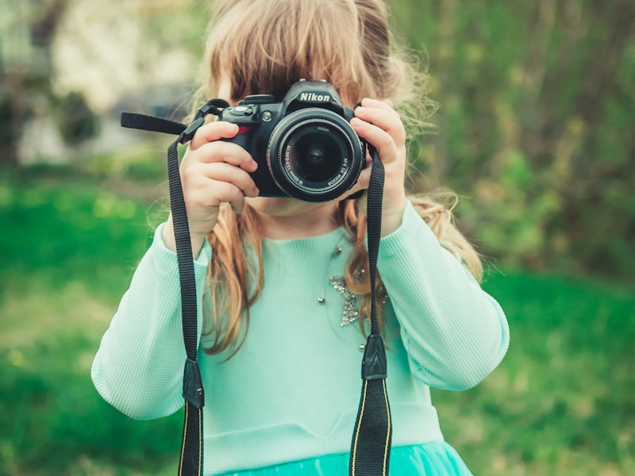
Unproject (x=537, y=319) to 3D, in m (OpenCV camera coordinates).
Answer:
(1.04, 0.38, 3.38)

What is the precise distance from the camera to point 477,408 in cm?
270

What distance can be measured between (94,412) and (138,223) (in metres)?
2.94

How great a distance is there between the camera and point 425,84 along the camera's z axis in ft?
6.68

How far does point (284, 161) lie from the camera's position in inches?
45.6

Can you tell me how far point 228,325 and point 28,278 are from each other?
3.08 meters

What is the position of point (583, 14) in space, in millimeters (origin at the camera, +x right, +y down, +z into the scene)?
(1472, -1239, 3971)

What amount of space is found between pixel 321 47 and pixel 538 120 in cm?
308

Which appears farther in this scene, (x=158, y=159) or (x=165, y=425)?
(x=158, y=159)

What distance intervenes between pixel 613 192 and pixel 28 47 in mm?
7683

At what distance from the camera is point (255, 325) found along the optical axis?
1.32m

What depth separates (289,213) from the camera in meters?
1.36

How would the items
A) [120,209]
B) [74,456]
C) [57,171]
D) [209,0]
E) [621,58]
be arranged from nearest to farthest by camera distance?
1. [74,456]
2. [209,0]
3. [621,58]
4. [120,209]
5. [57,171]

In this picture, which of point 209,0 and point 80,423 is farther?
point 209,0

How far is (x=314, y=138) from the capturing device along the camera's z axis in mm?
1169

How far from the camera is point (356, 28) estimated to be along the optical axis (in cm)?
137

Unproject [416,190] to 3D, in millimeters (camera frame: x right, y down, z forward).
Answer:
(588, -286, 4266)

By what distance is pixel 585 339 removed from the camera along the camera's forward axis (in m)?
3.18

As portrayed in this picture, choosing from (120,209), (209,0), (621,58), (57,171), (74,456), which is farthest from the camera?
(57,171)

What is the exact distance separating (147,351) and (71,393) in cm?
149

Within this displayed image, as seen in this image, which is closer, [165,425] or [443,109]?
[165,425]

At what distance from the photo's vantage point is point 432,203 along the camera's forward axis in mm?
1491

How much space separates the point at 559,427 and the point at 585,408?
17 centimetres
